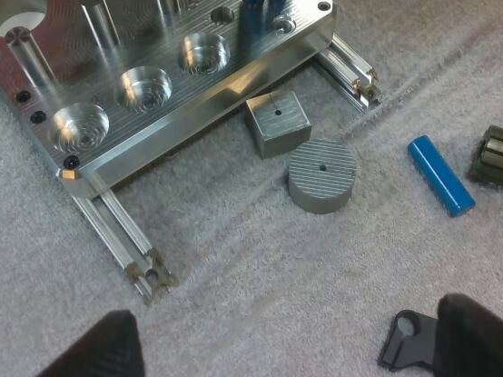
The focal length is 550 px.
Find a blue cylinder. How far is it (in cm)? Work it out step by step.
Pixel: (444, 182)
Edges: (415, 139), (465, 212)
Size in the image = sqrt((465 - 415)^2 + (212 - 139)^2) = 88 px
True size ≈ 6.6 cm
Distance from the camera = focal length * true size / size in the image = 550 * 6.6 / 88 = 41.2 cm
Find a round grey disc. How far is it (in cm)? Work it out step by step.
Pixel: (323, 165)
Edges: (322, 141), (322, 213)
Size in the image = 213 - 141 = 72 px
True size ≈ 5.4 cm
Distance from the camera = focal length * true size / size in the image = 550 * 5.4 / 72 = 41.2 cm
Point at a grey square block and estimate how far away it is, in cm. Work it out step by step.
Pixel: (276, 120)
Edges: (250, 133), (303, 110)
Size in the image = sqrt((303 - 250)^2 + (133 - 110)^2) = 58 px
True size ≈ 4.5 cm
Distance from the camera = focal length * true size / size in the image = 550 * 4.5 / 58 = 42.7 cm
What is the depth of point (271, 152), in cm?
42.8
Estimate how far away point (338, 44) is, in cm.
45.9
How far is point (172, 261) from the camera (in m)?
0.394
